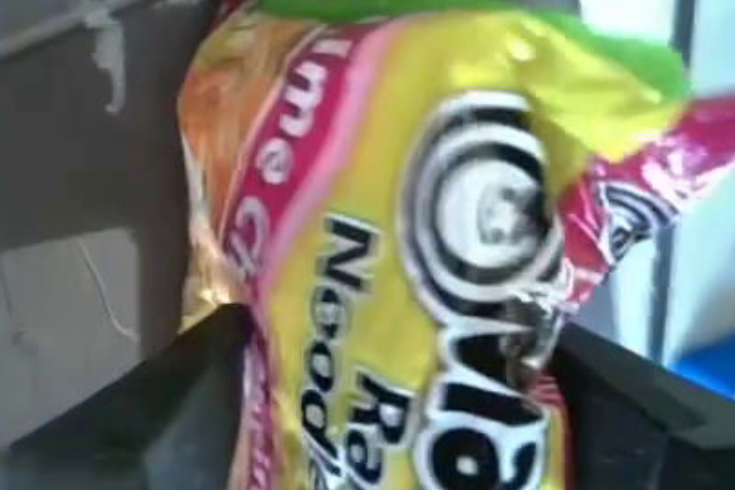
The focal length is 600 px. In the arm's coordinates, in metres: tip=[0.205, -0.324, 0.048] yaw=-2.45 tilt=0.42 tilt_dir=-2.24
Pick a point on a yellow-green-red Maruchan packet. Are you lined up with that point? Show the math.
Yellow-green-red Maruchan packet: at (445, 145)
Going straight down, the gripper lands at: (357, 333)
Offset right in the image ≈ -0.006 m, ignoring height (the point only appears right of the landing spot because of the viewpoint)
Offset up in the image ≈ 0.039 m
Image right, in the arm's axes = (cos(yaw), sin(yaw)) = (cos(-2.45), sin(-2.45)) = (-0.770, -0.638)
Image up, in the arm's axes = (-sin(yaw), cos(yaw)) = (0.638, -0.770)
Move = offset right · image right + offset up · image up = -0.006 · (-0.770, -0.638) + 0.039 · (0.638, -0.770) = (0.030, -0.026) m
New position = tip + move = (0.205, -0.324) + (0.030, -0.026) = (0.235, -0.350) m
Distance to move = √(0.030² + (-0.026)²) = 0.040 m
Lined up (within 0.02 m)? 0.040 ≥ 0.02, so no
